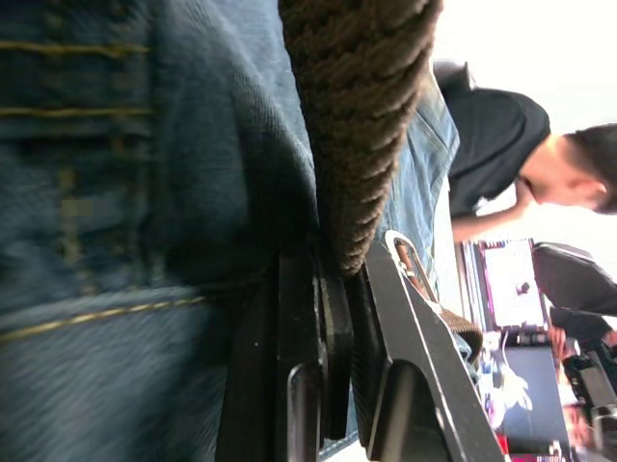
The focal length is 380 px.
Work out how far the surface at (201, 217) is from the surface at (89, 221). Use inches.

approximately 0.8 in

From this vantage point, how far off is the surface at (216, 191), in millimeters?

approximately 83 mm

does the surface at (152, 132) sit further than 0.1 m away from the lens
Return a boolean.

false

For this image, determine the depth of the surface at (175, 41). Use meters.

approximately 0.075 m

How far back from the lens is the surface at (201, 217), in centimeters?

approximately 8.1 cm

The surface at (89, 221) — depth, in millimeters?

approximately 66 mm

